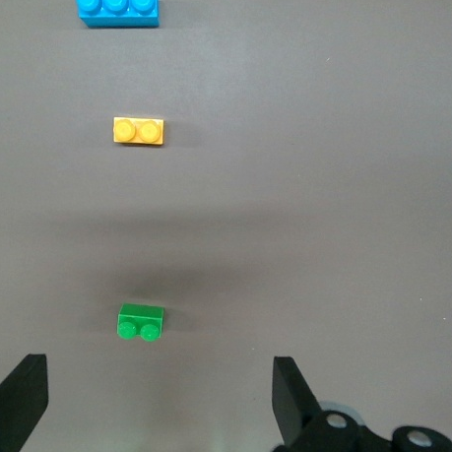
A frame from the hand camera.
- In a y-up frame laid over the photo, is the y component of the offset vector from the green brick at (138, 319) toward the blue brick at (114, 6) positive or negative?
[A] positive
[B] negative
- A
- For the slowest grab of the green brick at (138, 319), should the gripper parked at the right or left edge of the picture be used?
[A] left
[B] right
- B
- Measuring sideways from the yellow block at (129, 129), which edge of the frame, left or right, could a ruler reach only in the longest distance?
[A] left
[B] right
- B
